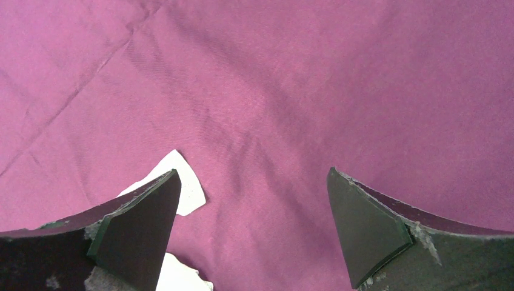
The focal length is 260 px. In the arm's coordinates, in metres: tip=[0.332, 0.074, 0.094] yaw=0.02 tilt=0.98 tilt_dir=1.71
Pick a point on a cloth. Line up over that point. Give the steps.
Cloth: at (288, 88)
Where the gripper would land: (271, 172)
Offset right in the image ≈ 0.016 m
Offset up in the image ≈ 0.075 m
Image right, in the arm's axes = (cos(yaw), sin(yaw)) = (cos(0.02), sin(0.02)) = (1.000, 0.020)
Image up, in the arm's axes = (-sin(yaw), cos(yaw)) = (-0.020, 1.000)
Move = offset right · image right + offset up · image up = 0.016 · (1.000, 0.020) + 0.075 · (-0.020, 1.000) = (0.015, 0.075) m
Goal = tip + move = (0.332, 0.074) + (0.015, 0.075) = (0.347, 0.149) m
Length of the move = √(0.015² + 0.075²) = 0.076 m
Lined up before the move (within 0.02 m)? 0.076 ≥ 0.02, so no
